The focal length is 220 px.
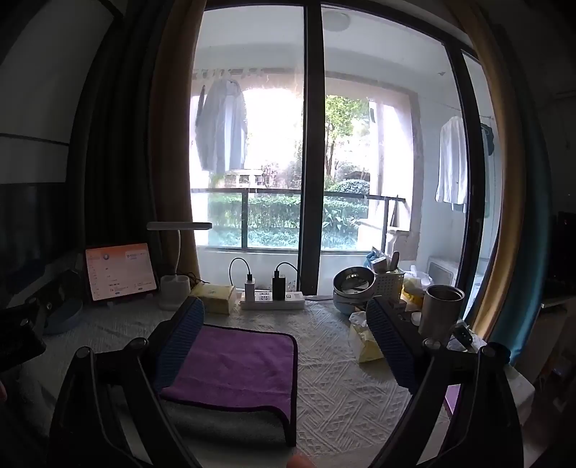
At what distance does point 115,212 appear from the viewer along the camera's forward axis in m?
0.61

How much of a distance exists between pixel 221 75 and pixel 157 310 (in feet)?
2.87

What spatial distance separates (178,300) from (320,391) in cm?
48.0

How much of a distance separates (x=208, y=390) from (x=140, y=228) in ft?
1.86

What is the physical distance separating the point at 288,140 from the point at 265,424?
32.77 inches

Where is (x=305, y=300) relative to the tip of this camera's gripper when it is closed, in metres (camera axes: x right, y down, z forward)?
(0.058, 0.156, 0.510)

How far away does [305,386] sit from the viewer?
0.33 metres

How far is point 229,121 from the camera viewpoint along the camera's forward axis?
0.74 metres

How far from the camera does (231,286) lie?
644 millimetres

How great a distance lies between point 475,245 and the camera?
0.79 m

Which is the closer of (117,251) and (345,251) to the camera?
(117,251)

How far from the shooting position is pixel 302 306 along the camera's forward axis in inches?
24.93

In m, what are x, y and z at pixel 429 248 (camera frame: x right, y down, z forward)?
(1.528, 0.145, 1.987)

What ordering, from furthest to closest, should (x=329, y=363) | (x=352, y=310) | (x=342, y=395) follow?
(x=352, y=310) → (x=329, y=363) → (x=342, y=395)

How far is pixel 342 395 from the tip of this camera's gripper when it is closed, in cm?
30.6

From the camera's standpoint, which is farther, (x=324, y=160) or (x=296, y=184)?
(x=296, y=184)

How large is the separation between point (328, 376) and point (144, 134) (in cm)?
80.3

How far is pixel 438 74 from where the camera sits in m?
0.85

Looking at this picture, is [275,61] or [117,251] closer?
[117,251]

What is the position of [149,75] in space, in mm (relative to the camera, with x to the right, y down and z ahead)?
(-443, -523, 478)

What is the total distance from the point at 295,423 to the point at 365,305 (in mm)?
335

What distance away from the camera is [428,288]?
0.38 meters

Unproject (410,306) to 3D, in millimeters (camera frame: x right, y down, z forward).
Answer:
(371, 210, 558)

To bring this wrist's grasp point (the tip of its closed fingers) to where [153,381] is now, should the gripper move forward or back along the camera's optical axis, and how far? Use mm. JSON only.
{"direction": "back", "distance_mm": 70}

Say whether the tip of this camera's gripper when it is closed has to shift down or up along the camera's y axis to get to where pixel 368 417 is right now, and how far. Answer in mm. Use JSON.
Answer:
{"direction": "down", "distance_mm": 247}

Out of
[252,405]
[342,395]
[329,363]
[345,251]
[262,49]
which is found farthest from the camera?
[345,251]

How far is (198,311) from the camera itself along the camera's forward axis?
104mm
